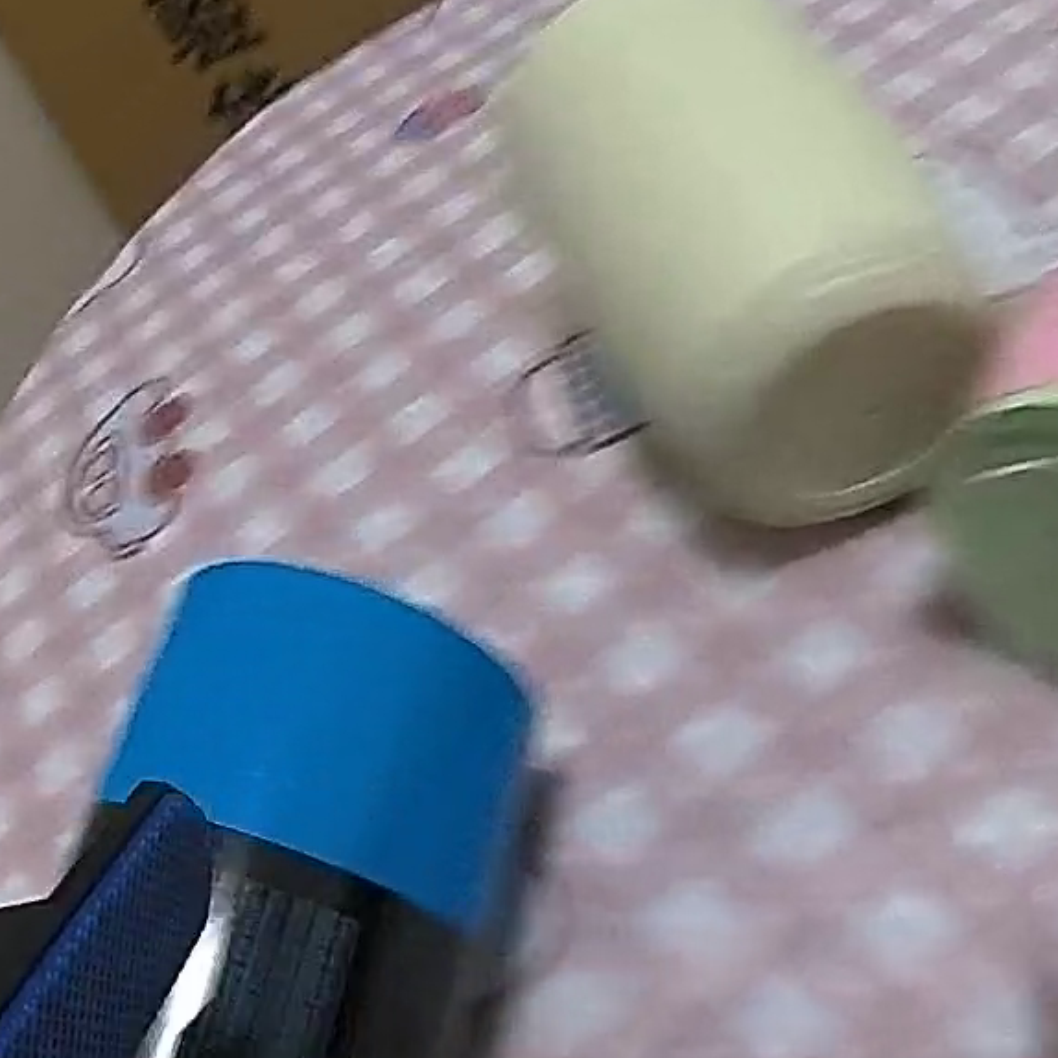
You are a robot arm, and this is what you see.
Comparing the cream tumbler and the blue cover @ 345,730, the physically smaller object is the blue cover.
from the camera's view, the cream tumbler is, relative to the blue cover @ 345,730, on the right.
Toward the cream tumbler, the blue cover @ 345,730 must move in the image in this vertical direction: up.
